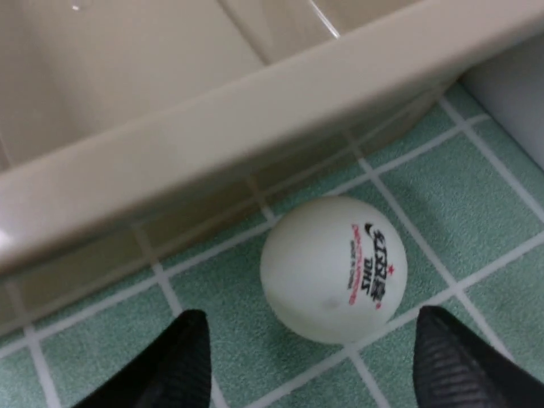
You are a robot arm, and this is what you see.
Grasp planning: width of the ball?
3.7 cm
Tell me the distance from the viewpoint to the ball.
12.0 cm
